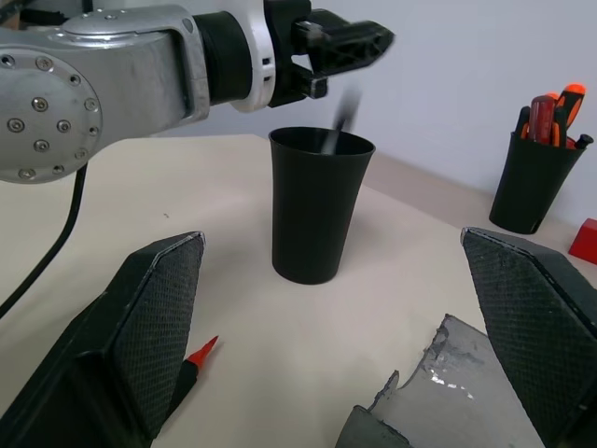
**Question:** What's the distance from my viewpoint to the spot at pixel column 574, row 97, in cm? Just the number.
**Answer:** 42.3

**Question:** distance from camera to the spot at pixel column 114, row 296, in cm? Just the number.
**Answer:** 6.5

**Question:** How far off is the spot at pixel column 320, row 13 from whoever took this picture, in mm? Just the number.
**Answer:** 217

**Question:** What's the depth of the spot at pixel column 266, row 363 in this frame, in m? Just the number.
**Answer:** 0.222

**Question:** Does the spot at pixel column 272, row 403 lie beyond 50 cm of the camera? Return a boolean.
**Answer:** false

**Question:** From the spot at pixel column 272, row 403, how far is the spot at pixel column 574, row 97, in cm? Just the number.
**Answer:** 47.2

